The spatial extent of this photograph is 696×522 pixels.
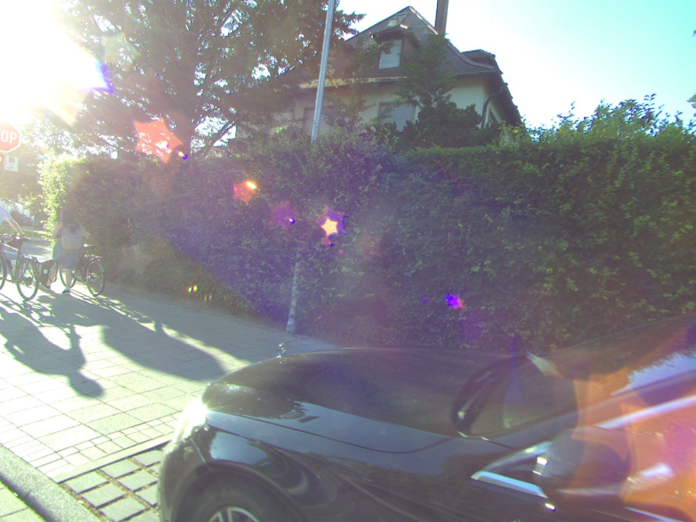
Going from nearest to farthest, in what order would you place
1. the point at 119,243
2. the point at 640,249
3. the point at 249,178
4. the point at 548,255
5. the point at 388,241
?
the point at 640,249
the point at 548,255
the point at 388,241
the point at 249,178
the point at 119,243

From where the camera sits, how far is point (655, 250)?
13.8 feet

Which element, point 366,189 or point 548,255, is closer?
point 548,255

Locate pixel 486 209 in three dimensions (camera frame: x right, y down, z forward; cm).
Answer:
(173, -61, 527)

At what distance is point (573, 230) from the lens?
4.70 metres

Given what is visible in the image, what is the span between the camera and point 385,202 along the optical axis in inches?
248

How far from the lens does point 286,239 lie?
22.9 ft

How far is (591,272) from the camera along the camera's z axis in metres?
4.50

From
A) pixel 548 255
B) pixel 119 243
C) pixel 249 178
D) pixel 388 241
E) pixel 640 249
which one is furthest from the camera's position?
pixel 119 243

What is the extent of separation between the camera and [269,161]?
24.1 ft

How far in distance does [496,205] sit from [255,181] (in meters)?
4.12

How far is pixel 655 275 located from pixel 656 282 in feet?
0.69

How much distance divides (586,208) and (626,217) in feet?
1.35

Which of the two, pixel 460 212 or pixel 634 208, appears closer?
pixel 634 208

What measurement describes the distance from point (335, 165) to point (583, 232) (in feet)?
11.9

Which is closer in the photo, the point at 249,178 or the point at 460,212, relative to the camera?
the point at 460,212

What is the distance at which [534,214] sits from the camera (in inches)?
195

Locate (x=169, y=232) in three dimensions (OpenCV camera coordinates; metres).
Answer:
(-3.60, -0.54, 8.95)

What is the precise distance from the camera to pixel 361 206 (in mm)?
6524

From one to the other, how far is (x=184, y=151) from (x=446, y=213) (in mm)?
11329

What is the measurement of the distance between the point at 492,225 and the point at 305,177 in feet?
10.7

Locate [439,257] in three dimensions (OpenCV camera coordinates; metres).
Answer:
(1.22, -0.04, 5.69)

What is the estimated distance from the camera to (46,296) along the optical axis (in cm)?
840
